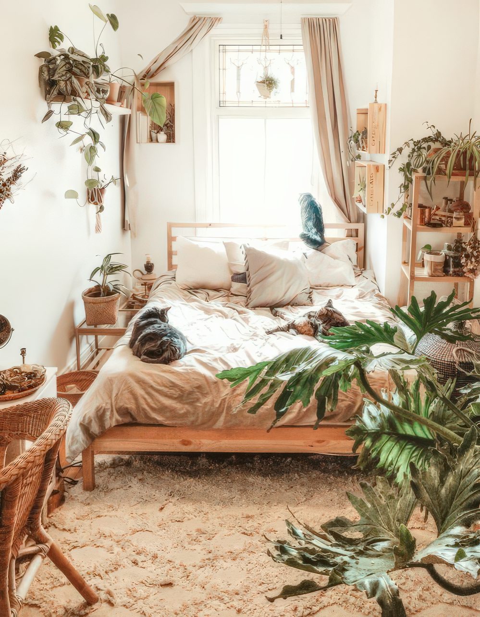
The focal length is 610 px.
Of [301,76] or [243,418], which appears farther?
[301,76]

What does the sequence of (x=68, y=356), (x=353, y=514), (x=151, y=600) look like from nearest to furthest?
1. (x=151, y=600)
2. (x=353, y=514)
3. (x=68, y=356)

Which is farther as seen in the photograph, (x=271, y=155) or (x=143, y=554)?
(x=271, y=155)

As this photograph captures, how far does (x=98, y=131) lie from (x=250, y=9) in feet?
5.09

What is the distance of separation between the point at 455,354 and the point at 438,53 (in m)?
2.13

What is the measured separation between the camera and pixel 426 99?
3885 mm

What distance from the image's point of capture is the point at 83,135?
12.1 feet

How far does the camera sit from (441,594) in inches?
87.0

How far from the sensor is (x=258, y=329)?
357 centimetres

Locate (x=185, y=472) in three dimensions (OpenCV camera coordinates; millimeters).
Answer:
(-270, 816, 3016)

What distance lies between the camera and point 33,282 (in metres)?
3.31

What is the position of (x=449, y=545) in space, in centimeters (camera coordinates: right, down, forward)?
(44, 50, 127)

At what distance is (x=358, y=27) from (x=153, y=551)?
417cm

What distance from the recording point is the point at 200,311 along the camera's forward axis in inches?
156

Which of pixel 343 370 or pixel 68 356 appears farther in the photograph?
pixel 68 356

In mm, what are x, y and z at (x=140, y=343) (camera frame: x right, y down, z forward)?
(-500, 176, 3045)

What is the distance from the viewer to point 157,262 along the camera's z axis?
534 centimetres

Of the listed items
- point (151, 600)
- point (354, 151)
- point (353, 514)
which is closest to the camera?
point (151, 600)

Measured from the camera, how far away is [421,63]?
12.6 feet

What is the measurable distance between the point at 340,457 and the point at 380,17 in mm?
3109

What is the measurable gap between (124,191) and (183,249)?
1029 mm

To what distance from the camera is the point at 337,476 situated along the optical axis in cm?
296

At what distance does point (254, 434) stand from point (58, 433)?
50.1 inches
